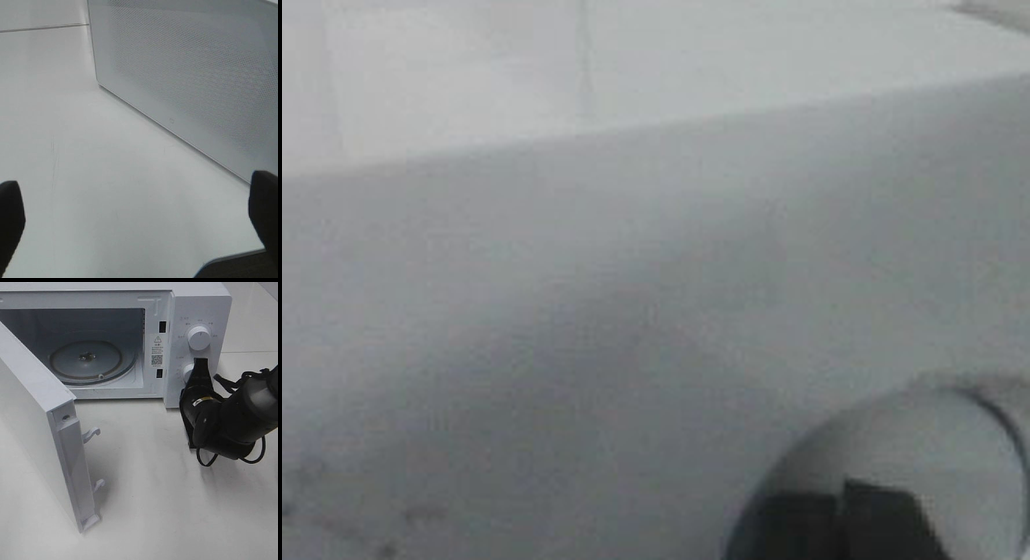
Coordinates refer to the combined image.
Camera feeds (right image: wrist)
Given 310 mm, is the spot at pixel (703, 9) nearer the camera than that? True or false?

true

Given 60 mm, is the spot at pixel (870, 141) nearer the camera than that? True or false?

false

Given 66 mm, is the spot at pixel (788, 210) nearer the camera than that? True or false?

false

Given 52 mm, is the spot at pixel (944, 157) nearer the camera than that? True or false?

false

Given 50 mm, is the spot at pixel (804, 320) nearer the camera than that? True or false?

false

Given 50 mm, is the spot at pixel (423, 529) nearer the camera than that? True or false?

false

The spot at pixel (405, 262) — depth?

105 mm

